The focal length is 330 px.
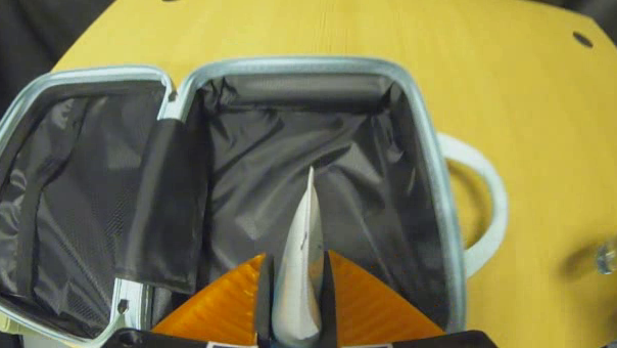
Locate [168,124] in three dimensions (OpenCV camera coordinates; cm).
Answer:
(-11.9, -4.4, 25.5)

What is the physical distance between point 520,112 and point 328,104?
0.870ft

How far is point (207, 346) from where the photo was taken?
0.072 metres

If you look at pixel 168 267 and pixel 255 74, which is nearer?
pixel 168 267

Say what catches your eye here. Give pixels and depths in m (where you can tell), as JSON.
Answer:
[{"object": "open suitcase", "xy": [303, 77], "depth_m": 0.293}, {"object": "pale tube", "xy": [298, 262]}, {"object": "wooden table", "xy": [528, 88], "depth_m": 0.382}]

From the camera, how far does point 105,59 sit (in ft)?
1.318

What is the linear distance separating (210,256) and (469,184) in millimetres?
261

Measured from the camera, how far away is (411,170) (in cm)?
27.1

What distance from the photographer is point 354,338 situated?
0.085 metres

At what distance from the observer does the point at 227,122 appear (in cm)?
32.0

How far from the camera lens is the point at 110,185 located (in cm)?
26.5

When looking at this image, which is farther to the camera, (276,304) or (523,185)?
(523,185)

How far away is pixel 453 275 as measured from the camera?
19.8 cm

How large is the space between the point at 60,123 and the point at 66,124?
1.2 cm

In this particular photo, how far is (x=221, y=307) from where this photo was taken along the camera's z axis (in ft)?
0.323

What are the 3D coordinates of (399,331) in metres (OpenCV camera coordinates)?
(0.027, 0.056, 0.087)

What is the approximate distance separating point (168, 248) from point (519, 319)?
1.056ft

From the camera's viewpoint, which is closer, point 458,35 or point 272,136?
point 272,136
